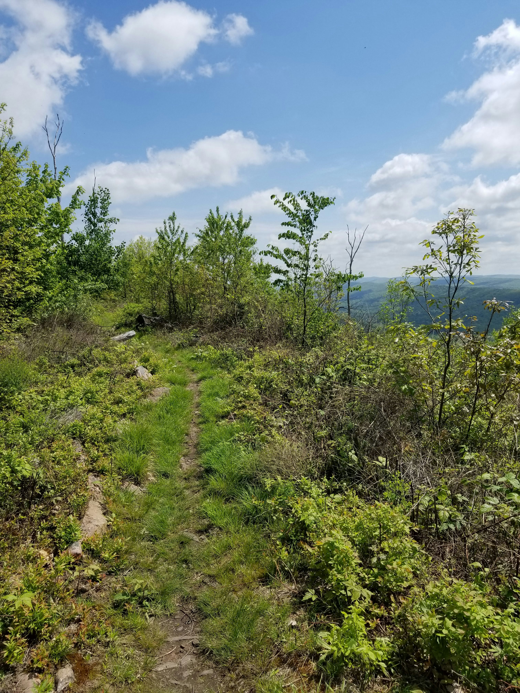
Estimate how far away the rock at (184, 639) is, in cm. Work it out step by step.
Edges: (167, 637), (199, 640)
Actual span ≈ 30.3 cm
Span in pixels = √((199 − 167)² + (640 − 637)²) = 32 px
Focal length ≈ 330 px
Distance from the camera = focal length × actual span / span in pixels = 330 × 30.3 / 32 = 312.5 cm
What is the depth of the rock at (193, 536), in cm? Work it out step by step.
Edges: (182, 532), (206, 540)
Actual span ≈ 33.5 cm
Span in pixels = √((206 − 182)² + (540 − 532)²) = 25 px
Distance from the camera = focal length × actual span / span in pixels = 330 × 33.5 / 25 = 442.2 cm
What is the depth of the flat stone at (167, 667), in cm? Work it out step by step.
Edges: (152, 669), (179, 664)
Actual span ≈ 23.8 cm
Span in pixels = √((179 − 152)² + (669 − 664)²) = 27 px
Distance from the camera = focal length × actual span / span in pixels = 330 × 23.8 / 27 = 290.9 cm
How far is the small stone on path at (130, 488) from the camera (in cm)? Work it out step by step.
Edges: (122, 484), (143, 493)
Actual span ≈ 35.6 cm
Span in pixels = √((143 − 122)² + (493 − 484)²) = 23 px
Distance from the camera = focal length × actual span / span in pixels = 330 × 35.6 / 23 = 510.8 cm
